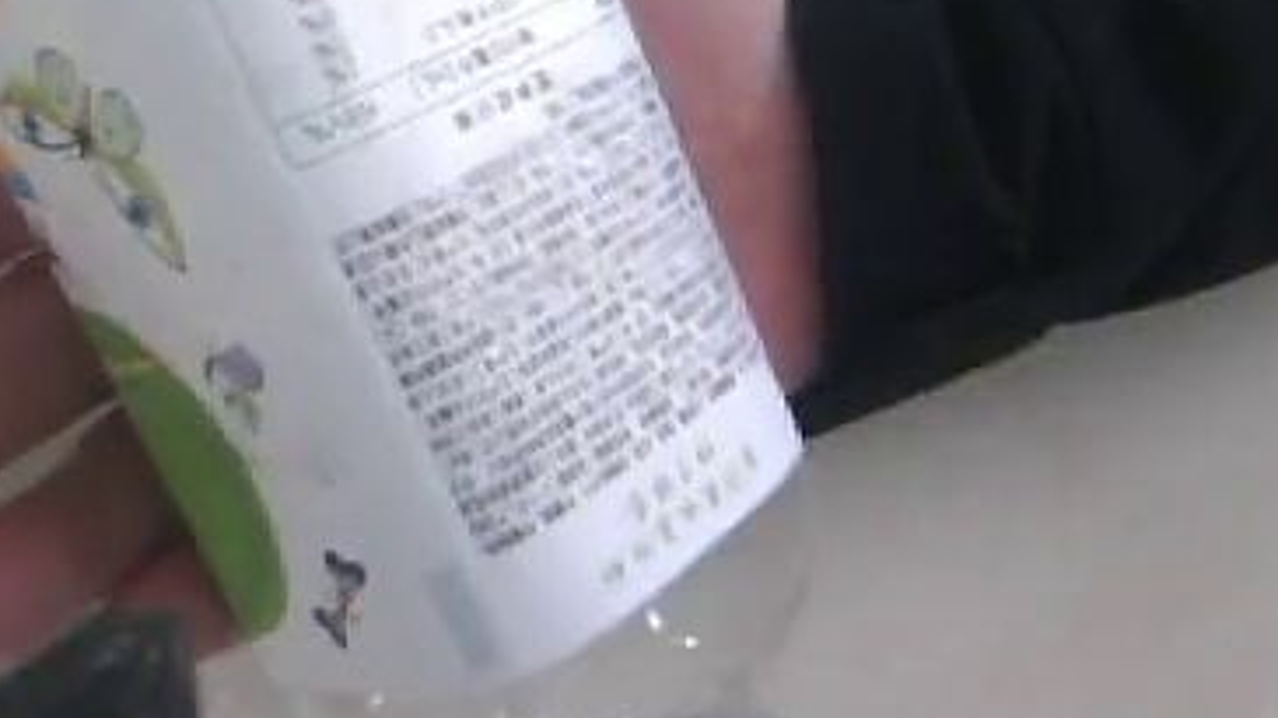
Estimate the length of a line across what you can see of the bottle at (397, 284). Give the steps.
True size: about 5.9 cm
Endpoints: (124, 400), (689, 162)
Apparent size = sqrt((689 - 124)^2 + (400 - 162)^2) = 613 px
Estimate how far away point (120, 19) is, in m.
0.146
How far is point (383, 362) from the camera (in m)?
0.154
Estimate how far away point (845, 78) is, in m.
0.230
